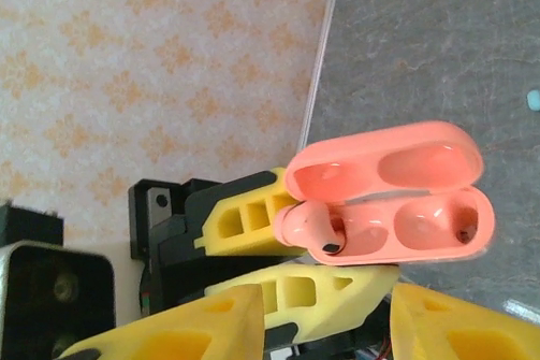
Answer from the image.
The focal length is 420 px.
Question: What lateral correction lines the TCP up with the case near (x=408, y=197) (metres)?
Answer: 0.025 metres right

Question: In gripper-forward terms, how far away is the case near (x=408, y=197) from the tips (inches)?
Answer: 1.6 inches

